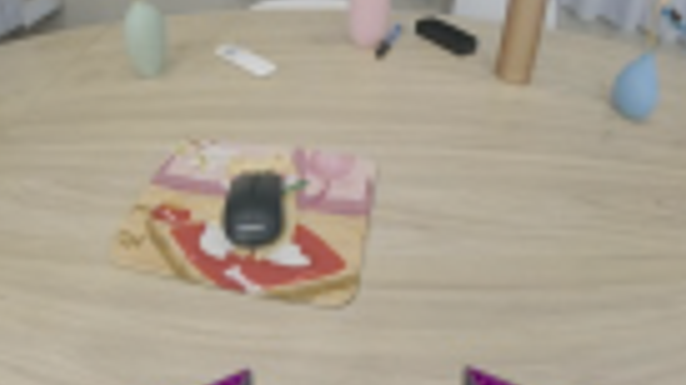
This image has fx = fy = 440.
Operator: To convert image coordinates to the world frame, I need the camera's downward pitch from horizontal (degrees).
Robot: Approx. 43°
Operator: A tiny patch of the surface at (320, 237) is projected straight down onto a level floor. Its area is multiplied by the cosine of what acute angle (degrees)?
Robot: Approx. 1°
